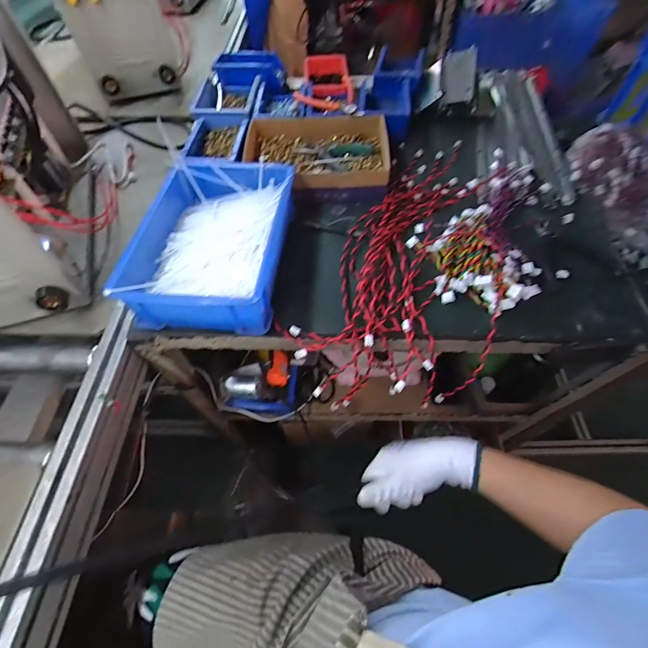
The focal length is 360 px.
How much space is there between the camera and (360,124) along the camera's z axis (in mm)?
711

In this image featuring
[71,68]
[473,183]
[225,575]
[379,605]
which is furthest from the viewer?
[71,68]

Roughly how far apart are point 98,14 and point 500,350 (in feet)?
3.561

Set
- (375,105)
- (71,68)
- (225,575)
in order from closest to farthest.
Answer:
(225,575)
(375,105)
(71,68)

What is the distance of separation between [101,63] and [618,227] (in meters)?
1.178

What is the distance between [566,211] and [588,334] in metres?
0.262

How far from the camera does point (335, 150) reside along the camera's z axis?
0.690 meters

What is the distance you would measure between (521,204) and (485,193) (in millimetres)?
63

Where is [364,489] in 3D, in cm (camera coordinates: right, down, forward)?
(5.2, 21.2, 45.6)

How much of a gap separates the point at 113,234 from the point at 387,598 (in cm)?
71.2

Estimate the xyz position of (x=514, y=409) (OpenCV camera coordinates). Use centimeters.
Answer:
(41.9, 18.8, 78.2)

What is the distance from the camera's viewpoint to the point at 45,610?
0.381m

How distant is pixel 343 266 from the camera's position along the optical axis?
57.2 centimetres

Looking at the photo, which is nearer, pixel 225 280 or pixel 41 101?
pixel 225 280

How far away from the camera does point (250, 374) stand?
0.813m

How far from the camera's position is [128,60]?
85.7 centimetres

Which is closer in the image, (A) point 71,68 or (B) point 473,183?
(B) point 473,183

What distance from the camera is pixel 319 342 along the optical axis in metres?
0.491

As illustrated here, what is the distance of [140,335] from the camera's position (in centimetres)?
52.3

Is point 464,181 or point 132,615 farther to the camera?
point 464,181

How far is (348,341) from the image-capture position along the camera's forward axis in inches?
19.72

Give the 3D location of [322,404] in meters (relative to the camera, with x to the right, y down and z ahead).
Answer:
(-0.003, 0.194, 0.858)

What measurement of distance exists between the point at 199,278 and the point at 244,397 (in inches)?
13.83
